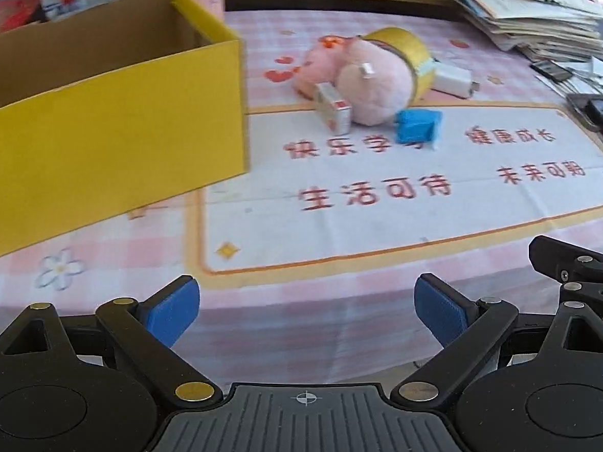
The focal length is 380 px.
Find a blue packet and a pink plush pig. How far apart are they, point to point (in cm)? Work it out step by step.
Blue packet: pixel (417, 127), depth ≈ 35.5 cm
Pink plush pig: pixel (371, 83), depth ≈ 33.4 cm
Offset across the image ≈ 6.0 cm
Depth offset = 35.5 - 33.4 = 2.1 cm
Distance = √(offset across the image² + depth offset²) = √(6.0² + 2.1²) = 6.4 cm
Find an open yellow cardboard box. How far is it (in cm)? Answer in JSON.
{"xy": [92, 137], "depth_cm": 22.0}
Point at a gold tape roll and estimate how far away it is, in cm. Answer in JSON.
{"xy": [409, 52], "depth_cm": 35.5}
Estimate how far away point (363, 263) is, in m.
0.26
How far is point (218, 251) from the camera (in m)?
0.26
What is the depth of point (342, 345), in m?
0.27
